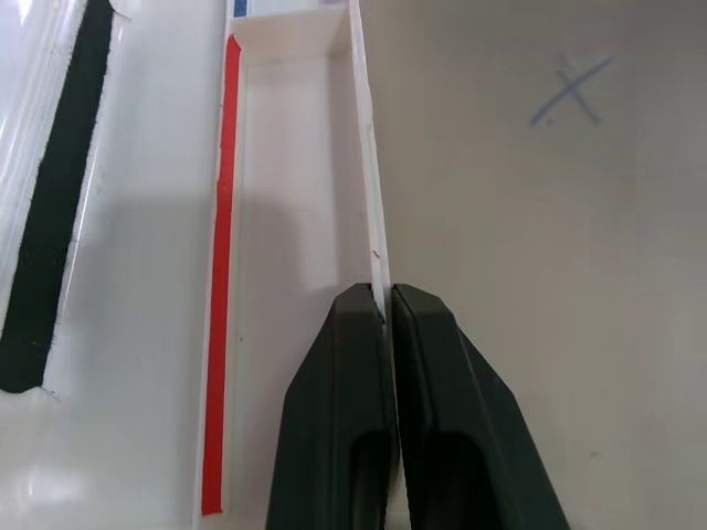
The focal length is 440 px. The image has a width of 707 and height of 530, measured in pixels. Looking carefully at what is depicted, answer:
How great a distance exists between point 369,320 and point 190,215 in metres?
0.067

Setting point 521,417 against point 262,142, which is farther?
point 262,142

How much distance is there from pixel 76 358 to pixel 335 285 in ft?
0.207

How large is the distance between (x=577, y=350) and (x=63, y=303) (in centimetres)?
12.3

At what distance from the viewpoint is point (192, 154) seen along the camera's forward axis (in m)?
0.124

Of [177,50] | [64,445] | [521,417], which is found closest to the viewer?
[521,417]

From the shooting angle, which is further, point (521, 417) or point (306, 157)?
point (306, 157)

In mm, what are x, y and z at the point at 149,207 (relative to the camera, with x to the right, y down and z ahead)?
(-55, -16, 117)

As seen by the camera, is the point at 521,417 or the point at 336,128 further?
the point at 336,128

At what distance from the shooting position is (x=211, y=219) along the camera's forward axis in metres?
0.117

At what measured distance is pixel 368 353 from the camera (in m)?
0.069

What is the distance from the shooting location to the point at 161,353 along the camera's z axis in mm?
102

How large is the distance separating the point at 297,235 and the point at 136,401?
5.5 cm

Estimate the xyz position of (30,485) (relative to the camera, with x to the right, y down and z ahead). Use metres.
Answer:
(-0.070, 0.047, 0.092)

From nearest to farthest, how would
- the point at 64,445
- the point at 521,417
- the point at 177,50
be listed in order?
the point at 521,417
the point at 64,445
the point at 177,50

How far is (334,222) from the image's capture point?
0.115m

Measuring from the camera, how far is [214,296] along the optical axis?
10.8 cm

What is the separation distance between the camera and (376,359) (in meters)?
0.068

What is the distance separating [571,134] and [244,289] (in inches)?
4.05

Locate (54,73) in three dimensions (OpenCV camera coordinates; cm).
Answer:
(-7.9, -5.2, 11.4)

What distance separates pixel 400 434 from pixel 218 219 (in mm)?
74

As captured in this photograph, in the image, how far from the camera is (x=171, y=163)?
0.122m

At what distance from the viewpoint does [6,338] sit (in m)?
0.094
